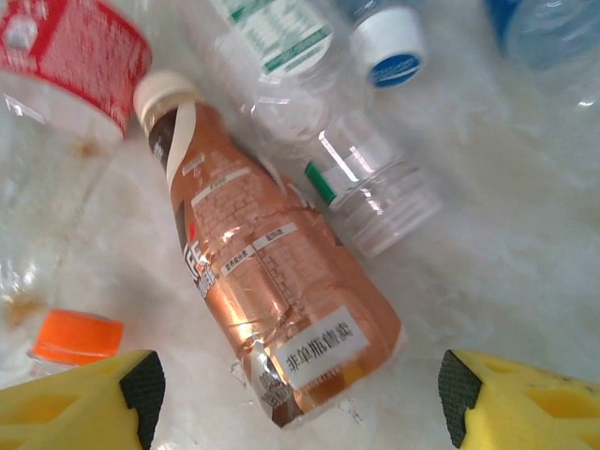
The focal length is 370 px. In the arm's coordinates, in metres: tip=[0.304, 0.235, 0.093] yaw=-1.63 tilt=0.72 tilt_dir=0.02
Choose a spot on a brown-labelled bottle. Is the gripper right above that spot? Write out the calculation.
Brown-labelled bottle: at (273, 299)
Where the gripper would land: (305, 363)
Error right in the image ≈ -0.010 m
Error up in the image ≈ 0.018 m
Image right, in the arm's axes = (cos(yaw), sin(yaw)) = (cos(-1.63), sin(-1.63)) = (-0.059, -0.998)
Image up, in the arm's axes = (-sin(yaw), cos(yaw)) = (0.998, -0.059)
Move = error right * image right + error up * image up = -0.010 * (-0.059, -0.998) + 0.018 * (0.998, -0.059) = (0.019, 0.009) m
Goal = tip + move = (0.304, 0.235) + (0.019, 0.009) = (0.323, 0.244) m
Distance to move = sqrt(0.019^2 + 0.009^2) = 0.021 m
Lined up (within 0.02 m)? 0.021 >= 0.02, so no
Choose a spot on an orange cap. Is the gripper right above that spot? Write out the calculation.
Orange cap: at (77, 337)
Where the gripper would land: (305, 363)
Error right in the image ≈ -0.088 m
Error up in the image ≈ 0.006 m
Image right, in the arm's axes = (cos(yaw), sin(yaw)) = (cos(-1.63), sin(-1.63)) = (-0.059, -0.998)
Image up, in the arm's axes = (-sin(yaw), cos(yaw)) = (0.998, -0.059)
Move = error right * image right + error up * image up = -0.088 * (-0.059, -0.998) + 0.006 * (0.998, -0.059) = (0.011, 0.087) m
Goal = tip + move = (0.304, 0.235) + (0.011, 0.087) = (0.315, 0.322) m
Distance to move = sqrt(0.011^2 + 0.087^2) = 0.088 m
Lined up (within 0.02 m)? 0.088 >= 0.02, so no
